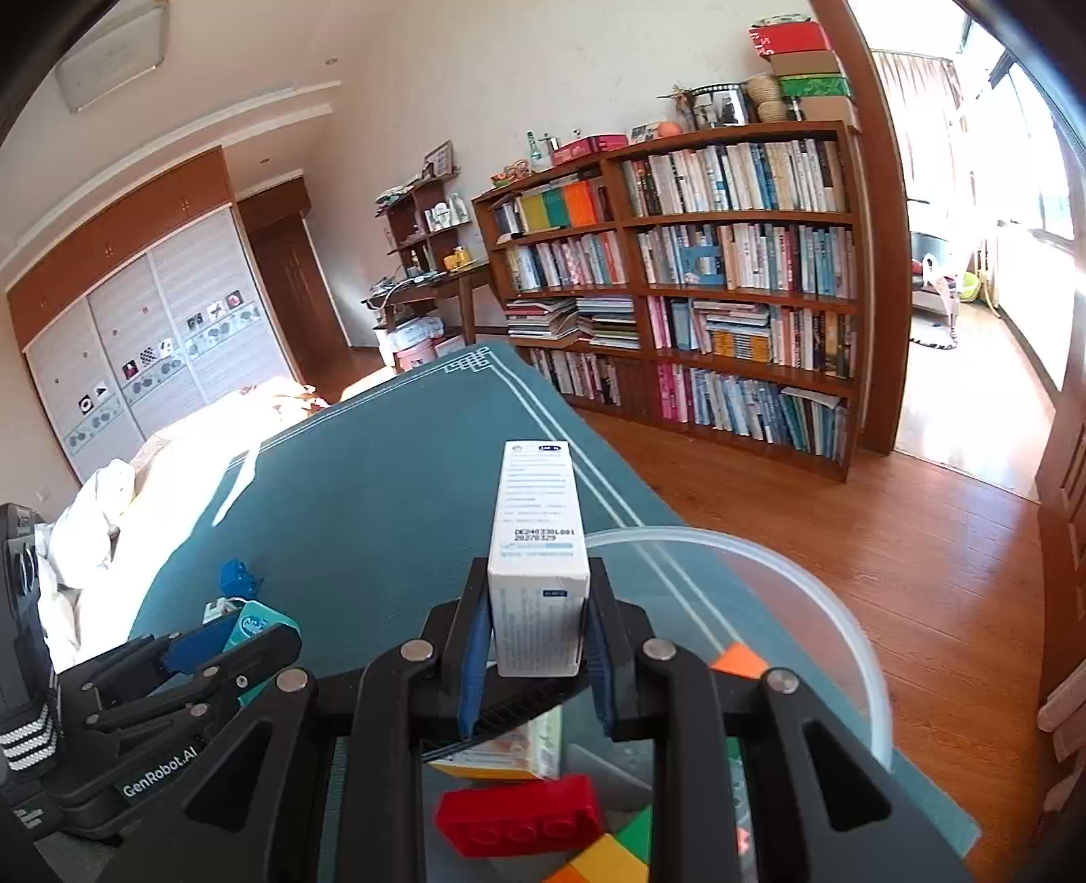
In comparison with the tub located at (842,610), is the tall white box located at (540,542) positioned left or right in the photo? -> left
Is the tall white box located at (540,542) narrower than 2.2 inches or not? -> yes
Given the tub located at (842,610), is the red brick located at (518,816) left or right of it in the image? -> left
